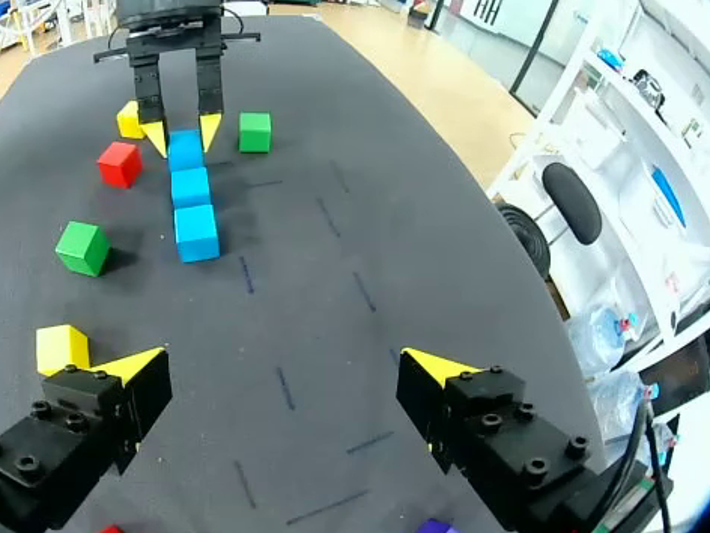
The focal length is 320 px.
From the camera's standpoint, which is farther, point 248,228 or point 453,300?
point 453,300

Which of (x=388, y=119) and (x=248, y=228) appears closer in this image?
(x=248, y=228)

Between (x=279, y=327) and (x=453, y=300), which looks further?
(x=453, y=300)

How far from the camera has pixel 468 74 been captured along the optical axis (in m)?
2.633

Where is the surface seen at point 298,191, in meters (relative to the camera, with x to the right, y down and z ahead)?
(-0.051, -0.068, 0.283)

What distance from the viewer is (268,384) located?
19.4 cm

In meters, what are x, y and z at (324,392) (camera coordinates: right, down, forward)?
(-0.018, 0.085, 0.203)

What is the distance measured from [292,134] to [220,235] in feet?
0.505

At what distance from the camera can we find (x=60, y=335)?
132 mm

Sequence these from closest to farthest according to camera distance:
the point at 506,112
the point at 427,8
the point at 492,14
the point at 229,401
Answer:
1. the point at 229,401
2. the point at 506,112
3. the point at 492,14
4. the point at 427,8

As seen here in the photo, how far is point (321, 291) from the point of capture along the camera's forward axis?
240 mm

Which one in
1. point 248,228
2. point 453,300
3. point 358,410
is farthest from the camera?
point 453,300

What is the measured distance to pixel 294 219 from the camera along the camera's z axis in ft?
0.873

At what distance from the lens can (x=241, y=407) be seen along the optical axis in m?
0.181

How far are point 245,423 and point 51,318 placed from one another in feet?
0.554

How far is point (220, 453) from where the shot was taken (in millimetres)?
161

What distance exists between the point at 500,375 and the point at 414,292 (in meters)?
0.184

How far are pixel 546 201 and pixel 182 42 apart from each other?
153.6 cm

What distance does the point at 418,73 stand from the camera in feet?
7.393

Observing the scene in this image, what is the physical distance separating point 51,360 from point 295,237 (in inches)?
8.22

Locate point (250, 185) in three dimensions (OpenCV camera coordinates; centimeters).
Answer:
(-9.4, -7.3, 27.1)

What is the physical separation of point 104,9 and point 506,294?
118.27 inches

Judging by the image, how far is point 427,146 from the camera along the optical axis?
1.249 ft
